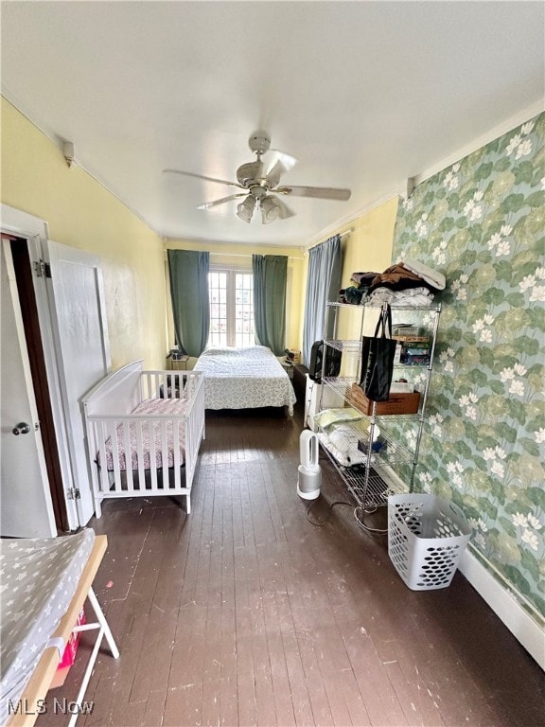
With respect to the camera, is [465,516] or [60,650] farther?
[465,516]

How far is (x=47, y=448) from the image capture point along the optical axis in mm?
1766

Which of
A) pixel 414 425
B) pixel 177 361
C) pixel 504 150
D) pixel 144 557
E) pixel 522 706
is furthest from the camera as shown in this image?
pixel 177 361

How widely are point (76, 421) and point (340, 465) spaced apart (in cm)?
214

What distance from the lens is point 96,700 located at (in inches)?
44.6

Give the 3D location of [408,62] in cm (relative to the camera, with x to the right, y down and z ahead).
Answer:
(52, -116, 112)

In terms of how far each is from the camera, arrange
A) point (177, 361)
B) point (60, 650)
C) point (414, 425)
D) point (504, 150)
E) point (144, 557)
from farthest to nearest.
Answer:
point (177, 361) > point (414, 425) > point (144, 557) > point (504, 150) > point (60, 650)

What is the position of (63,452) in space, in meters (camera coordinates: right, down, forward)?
(-1.31, 0.56, 1.82)

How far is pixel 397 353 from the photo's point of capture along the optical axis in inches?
75.9

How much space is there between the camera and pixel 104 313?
2.27 m

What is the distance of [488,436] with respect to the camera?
155cm

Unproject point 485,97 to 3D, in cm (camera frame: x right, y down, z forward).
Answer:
(95, -119, 129)

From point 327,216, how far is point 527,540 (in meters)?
3.15

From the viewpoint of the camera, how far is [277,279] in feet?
17.0

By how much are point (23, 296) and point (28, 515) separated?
1300 mm

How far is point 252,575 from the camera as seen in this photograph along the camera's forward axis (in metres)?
1.67

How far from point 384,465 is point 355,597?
1.18m

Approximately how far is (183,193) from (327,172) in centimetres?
134

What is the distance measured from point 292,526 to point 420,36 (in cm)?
253

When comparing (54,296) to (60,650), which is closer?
(60,650)

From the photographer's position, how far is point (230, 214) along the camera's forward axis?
3264mm

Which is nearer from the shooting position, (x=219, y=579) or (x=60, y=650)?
(x=60, y=650)

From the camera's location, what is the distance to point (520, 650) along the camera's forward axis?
135cm
